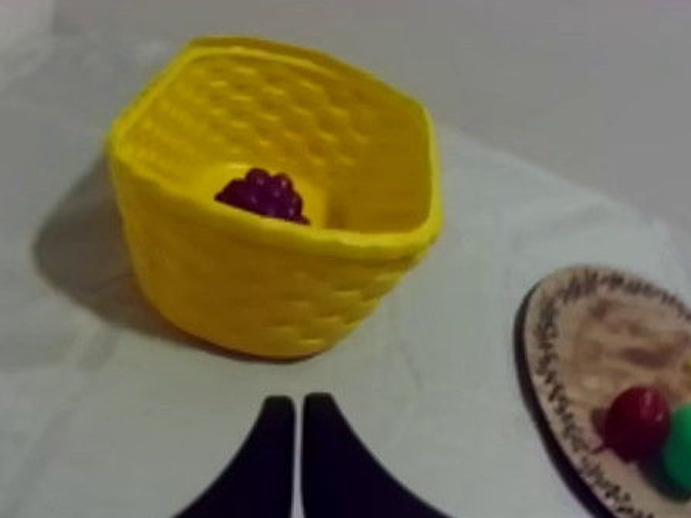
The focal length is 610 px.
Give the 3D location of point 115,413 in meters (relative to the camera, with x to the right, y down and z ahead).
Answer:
(-0.126, 0.086, 0.309)

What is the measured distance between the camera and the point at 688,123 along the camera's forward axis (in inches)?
25.39

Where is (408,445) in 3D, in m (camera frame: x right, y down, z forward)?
(0.039, 0.110, 0.346)

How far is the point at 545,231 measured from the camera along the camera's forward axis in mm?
579

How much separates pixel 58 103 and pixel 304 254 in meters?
0.383

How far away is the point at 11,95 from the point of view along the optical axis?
527 millimetres

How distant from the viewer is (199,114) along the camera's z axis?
1.497ft

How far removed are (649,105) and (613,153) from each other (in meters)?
0.077

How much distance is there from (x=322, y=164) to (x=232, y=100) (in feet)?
0.310

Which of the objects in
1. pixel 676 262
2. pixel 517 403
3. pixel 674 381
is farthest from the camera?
pixel 676 262

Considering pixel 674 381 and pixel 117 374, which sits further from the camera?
pixel 674 381

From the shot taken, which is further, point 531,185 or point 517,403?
point 531,185

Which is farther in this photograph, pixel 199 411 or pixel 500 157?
pixel 500 157

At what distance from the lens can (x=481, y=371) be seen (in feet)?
1.338

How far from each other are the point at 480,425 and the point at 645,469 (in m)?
0.136

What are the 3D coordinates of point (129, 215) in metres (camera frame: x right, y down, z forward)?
(-0.118, -0.024, 0.316)

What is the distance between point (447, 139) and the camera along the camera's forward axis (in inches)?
26.96

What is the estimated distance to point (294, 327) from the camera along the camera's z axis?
34.6 cm

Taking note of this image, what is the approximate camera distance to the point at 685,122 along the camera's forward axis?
0.644m

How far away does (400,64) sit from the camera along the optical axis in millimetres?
659

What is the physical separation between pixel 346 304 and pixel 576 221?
376mm

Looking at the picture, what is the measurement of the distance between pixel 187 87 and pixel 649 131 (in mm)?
545

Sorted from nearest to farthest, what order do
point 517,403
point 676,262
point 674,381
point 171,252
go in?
1. point 171,252
2. point 517,403
3. point 674,381
4. point 676,262
